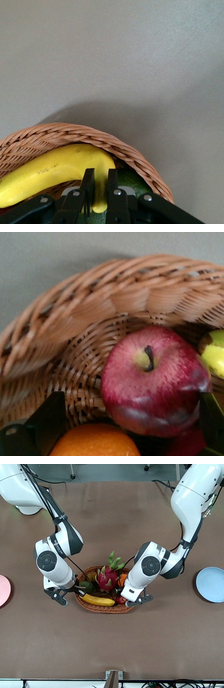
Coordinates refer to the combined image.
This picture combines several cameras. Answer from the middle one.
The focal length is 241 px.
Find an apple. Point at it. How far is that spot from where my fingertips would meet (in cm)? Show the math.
Where the fingertips would meet: pixel (131, 407), depth ≈ 16.4 cm
Apple: pixel (154, 378), depth ≈ 14.4 cm
Forward = object depth - fingertip depth = 14.4 - 16.4 = -2.0 cm
Right of the fingertips ≈ 1.5 cm
Down from the fingertips ≈ -2.5 cm
Total distance = √(forward² + right² + down²) = √((-2.0)² + 1.5² + (-2.5)²) = 3.5 cm
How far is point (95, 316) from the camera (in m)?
0.157
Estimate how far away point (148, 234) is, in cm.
19.5
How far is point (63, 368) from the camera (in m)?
0.187
